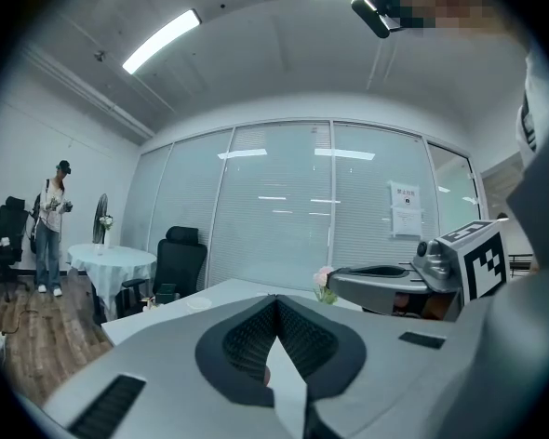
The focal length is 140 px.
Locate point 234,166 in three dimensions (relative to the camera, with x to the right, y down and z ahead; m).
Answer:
(-0.417, -0.555, 1.409)

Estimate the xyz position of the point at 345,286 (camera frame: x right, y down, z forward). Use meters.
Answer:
(0.075, 0.071, 0.130)

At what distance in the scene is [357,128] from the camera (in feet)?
3.94

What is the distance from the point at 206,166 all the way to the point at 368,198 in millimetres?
1718

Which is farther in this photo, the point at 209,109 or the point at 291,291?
the point at 209,109

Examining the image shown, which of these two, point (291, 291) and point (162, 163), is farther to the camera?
point (162, 163)

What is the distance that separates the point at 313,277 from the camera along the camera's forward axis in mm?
1057

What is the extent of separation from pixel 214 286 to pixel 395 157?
6.495 ft

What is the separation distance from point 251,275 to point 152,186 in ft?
6.59

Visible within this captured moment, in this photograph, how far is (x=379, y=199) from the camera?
1.05 metres

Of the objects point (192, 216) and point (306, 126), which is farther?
point (192, 216)

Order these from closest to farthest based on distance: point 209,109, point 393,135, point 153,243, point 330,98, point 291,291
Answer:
point 291,291, point 393,135, point 330,98, point 153,243, point 209,109

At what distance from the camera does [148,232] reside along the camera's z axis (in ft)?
5.21

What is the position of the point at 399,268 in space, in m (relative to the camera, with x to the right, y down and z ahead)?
(0.153, 0.059, 0.131)

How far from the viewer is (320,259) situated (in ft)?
3.52

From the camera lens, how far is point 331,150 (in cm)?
121.0

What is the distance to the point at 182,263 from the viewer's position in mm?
1183

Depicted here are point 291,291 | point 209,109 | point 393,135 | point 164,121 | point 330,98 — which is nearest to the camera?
point 291,291

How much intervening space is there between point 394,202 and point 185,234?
198.6 centimetres

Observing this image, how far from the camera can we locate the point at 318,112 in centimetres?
133.1

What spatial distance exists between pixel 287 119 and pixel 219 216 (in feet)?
4.17

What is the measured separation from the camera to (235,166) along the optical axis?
1.41m

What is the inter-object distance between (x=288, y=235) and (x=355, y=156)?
98.2cm
